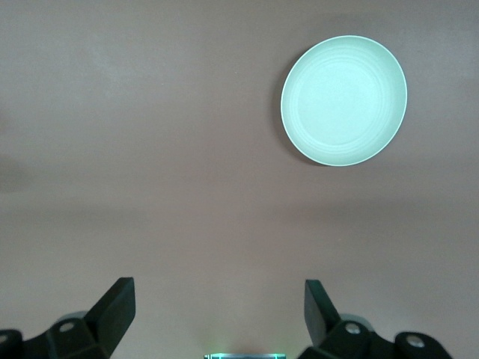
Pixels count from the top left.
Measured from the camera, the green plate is 524 millimeters away.
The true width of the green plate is 223 millimeters.
